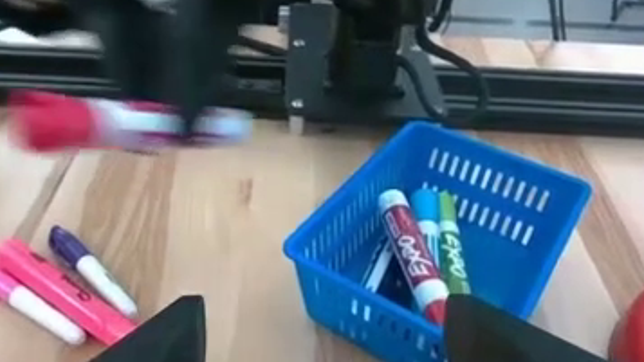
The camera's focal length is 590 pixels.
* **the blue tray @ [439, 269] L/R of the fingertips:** Right
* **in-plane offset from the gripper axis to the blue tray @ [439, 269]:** Right by 3.2 inches, then down by 3.4 inches
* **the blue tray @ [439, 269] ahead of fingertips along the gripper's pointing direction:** 7.7 inches
